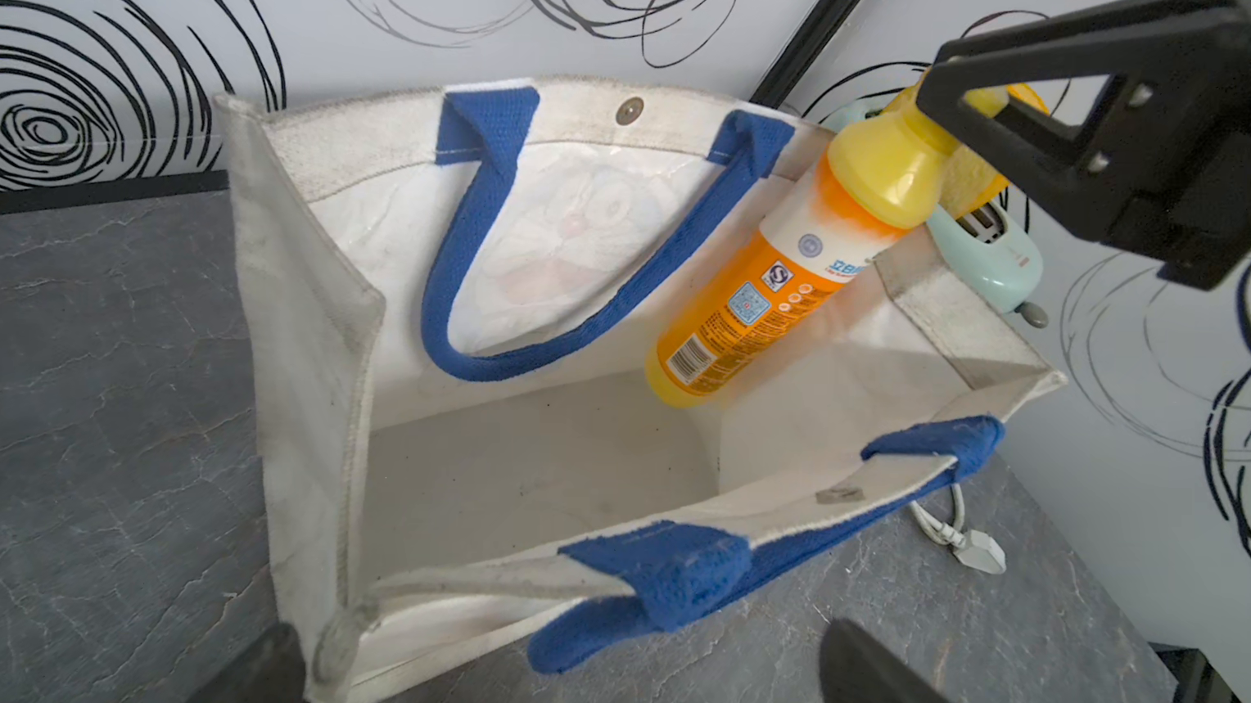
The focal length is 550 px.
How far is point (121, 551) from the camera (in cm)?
28.2
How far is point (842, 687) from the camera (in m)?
0.086
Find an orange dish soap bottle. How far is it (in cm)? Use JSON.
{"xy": [869, 193], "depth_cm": 23.6}
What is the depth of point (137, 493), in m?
0.297
